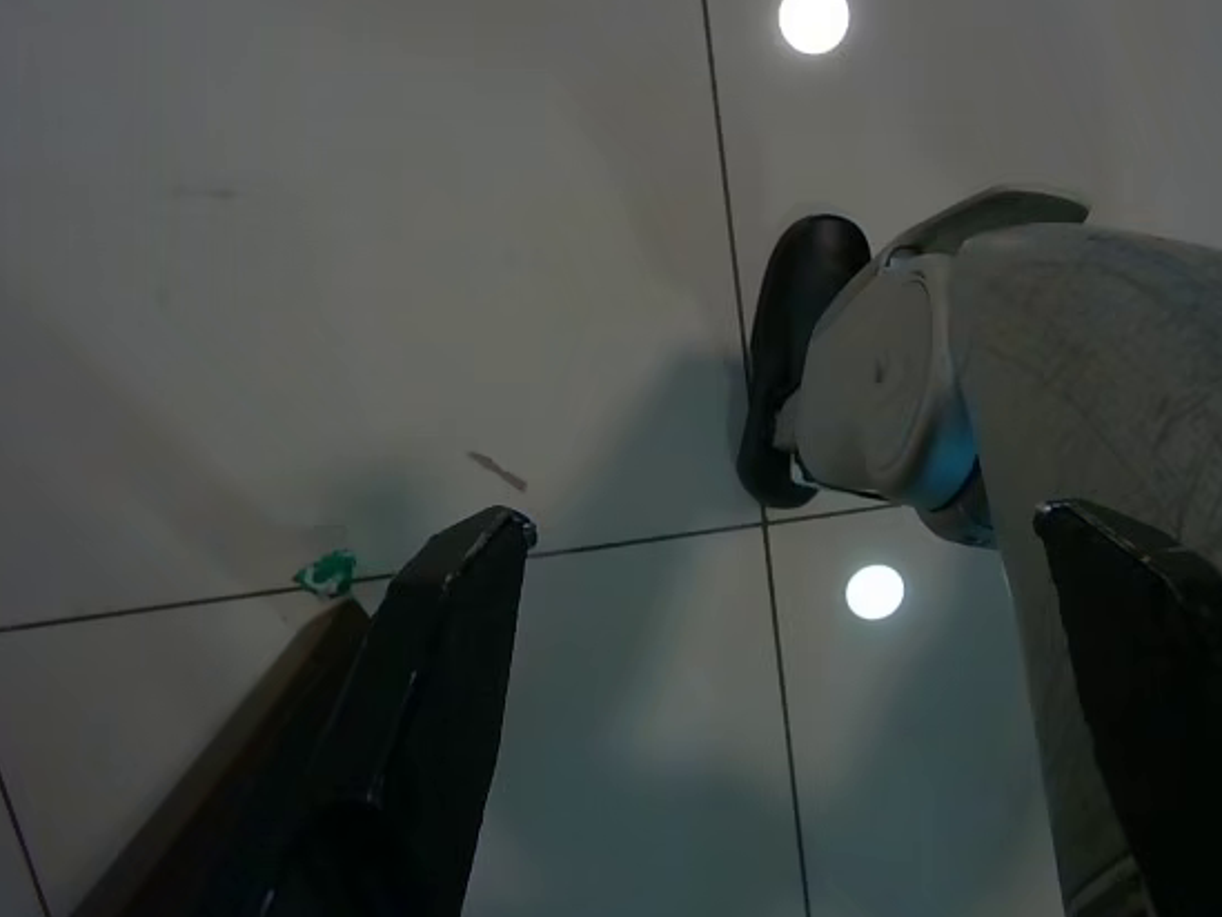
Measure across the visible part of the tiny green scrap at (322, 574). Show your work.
True span: about 3.8 cm
Edges: (294, 574), (352, 574)
Apparent span = 352 - 294 = 58 px
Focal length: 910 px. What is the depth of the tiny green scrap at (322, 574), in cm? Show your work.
Depth = focal length * true span / apparent span = 910 * 3.8 / 58 = 59.6 cm
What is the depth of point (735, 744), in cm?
64.6
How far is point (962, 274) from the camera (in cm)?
22.9
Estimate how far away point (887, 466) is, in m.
0.252
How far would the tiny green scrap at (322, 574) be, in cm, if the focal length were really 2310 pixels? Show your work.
Depth = focal length * true span / apparent span = 2310 * 3.8 / 58 = 151.3 cm
